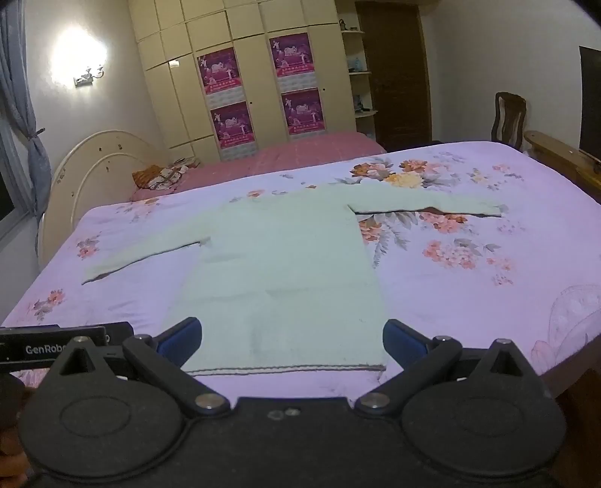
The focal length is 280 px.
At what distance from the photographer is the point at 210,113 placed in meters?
2.609

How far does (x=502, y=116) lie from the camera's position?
1.820 metres

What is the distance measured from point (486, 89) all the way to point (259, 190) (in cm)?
280.0

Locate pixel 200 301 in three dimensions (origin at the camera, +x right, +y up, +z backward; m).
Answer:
(-0.174, -0.079, -0.490)

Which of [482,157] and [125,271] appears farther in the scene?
[482,157]

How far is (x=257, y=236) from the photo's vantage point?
0.629m

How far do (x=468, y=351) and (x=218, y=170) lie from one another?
2447 millimetres

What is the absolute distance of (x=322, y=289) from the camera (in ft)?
1.501

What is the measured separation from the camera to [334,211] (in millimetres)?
650

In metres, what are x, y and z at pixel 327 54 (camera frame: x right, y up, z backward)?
(0.326, 2.102, -2.360)

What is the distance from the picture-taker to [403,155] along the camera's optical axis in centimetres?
88.8

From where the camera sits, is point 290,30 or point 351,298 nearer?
point 351,298

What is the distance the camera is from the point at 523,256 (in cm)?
40.1

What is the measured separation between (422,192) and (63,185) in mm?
1812

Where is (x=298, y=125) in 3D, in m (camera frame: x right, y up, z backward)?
(0.024, 1.417, -2.786)

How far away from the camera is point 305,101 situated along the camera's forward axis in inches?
104.25

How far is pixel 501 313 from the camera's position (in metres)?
0.332

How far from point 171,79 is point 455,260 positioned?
10.160 ft

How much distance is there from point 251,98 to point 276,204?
2.404 m

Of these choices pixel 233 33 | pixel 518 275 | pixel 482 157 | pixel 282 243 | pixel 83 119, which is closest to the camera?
pixel 518 275

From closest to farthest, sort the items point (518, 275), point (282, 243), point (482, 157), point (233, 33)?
point (518, 275)
point (282, 243)
point (482, 157)
point (233, 33)

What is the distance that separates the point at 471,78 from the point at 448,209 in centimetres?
290.1

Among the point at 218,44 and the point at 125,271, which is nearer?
the point at 125,271
